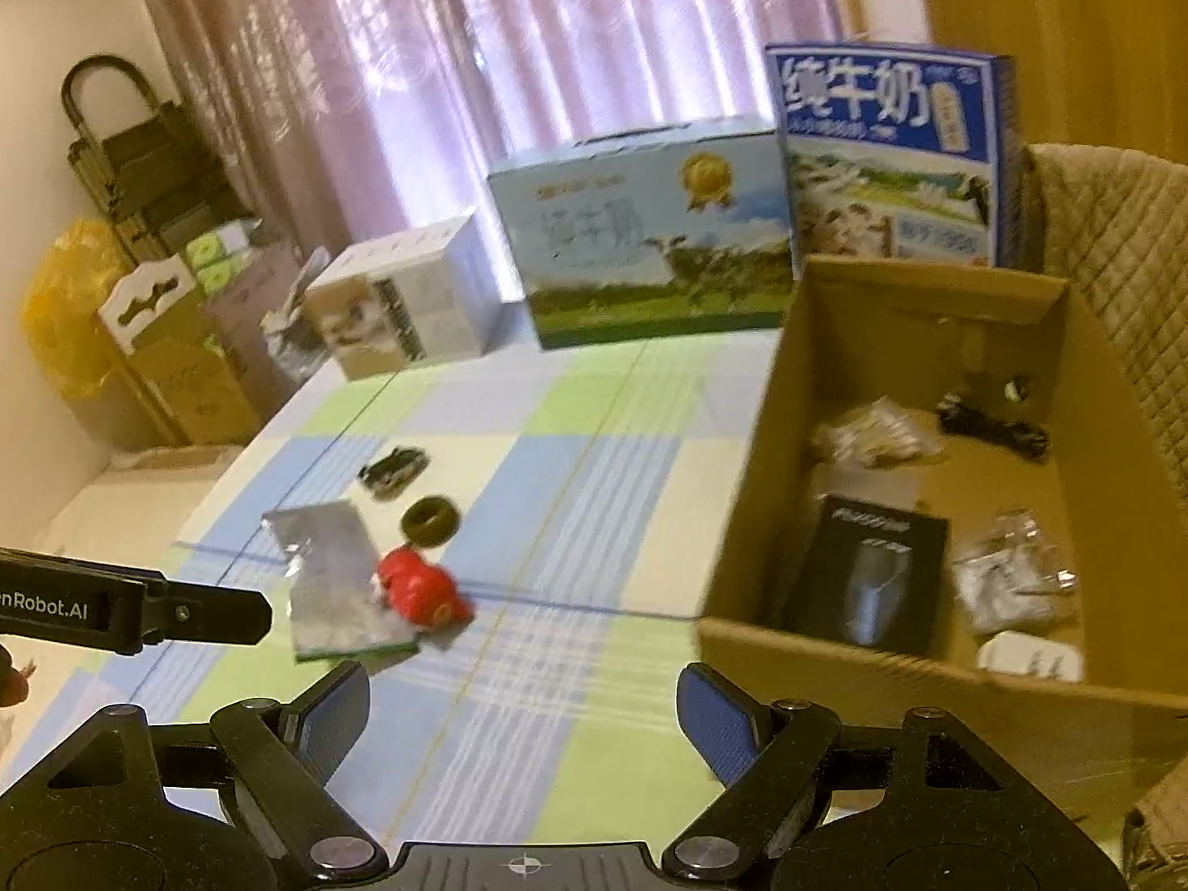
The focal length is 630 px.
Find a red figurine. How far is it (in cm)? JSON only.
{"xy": [421, 592], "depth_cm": 39.1}
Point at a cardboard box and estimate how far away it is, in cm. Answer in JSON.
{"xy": [638, 235], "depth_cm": 52.8}
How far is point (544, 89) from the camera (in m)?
1.222
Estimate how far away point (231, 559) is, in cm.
54.0
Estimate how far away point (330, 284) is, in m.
0.637
